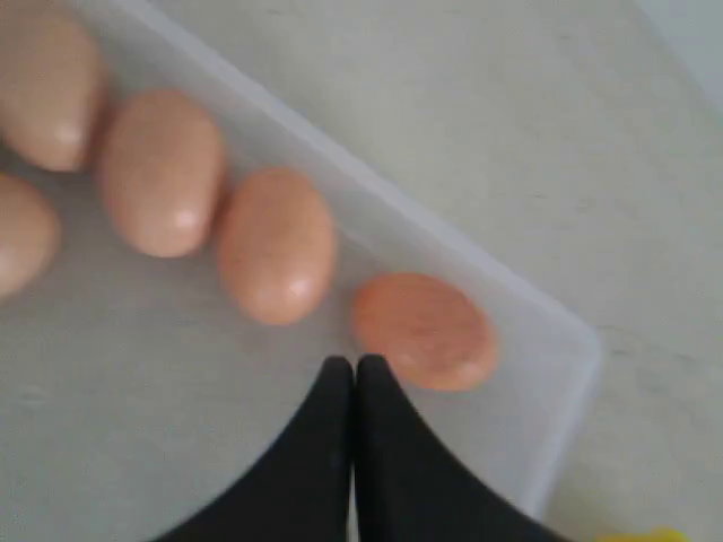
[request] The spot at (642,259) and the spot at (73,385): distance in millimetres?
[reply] 266 mm
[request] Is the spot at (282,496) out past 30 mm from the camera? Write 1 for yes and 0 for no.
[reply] 1
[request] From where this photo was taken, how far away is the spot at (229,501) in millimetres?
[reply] 67 mm
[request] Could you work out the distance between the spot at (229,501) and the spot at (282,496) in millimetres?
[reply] 6 mm
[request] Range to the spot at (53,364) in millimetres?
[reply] 210 mm
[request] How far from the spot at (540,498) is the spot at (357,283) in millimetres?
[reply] 127 mm
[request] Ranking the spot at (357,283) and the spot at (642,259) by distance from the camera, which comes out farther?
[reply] The spot at (642,259)
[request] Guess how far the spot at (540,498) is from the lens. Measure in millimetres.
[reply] 253 mm
